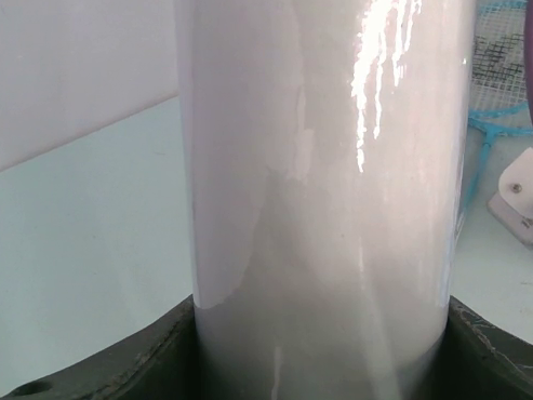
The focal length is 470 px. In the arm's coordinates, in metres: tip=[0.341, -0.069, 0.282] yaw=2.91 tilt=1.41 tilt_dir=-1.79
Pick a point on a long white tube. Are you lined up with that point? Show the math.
Long white tube: pixel (323, 64)
Where the gripper would land, going straight down: (322, 296)
Error right in the picture ≈ 0.007 m
Error up in the picture ≈ 0.004 m
Picture right, in the arm's axes = (cos(yaw), sin(yaw)) = (cos(2.91), sin(2.91)) = (-0.973, 0.230)
Picture up, in the arm's axes = (-sin(yaw), cos(yaw)) = (-0.230, -0.973)
Move = error right × picture right + error up × picture up = 0.007 × (-0.973, 0.230) + 0.004 × (-0.230, -0.973) = (-0.008, -0.002) m
Goal = tip + move = (0.341, -0.069) + (-0.008, -0.002) = (0.333, -0.071) m
Length of the move = √((-0.008)² + (-0.002)²) = 0.008 m
Lined up (within 0.02 m)? 0.008 < 0.02, so yes
